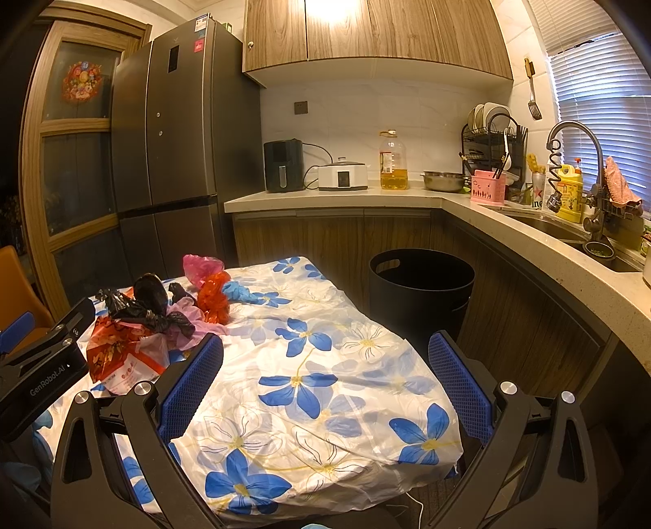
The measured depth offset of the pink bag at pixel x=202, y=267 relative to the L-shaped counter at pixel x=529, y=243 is 6.5 inches.
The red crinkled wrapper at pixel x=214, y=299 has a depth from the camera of 15.9 inches.
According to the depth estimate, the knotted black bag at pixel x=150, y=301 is 12.4 inches from the camera.
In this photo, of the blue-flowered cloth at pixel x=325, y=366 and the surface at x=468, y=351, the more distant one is the surface at x=468, y=351.
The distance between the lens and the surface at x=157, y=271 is 45.4 inches.
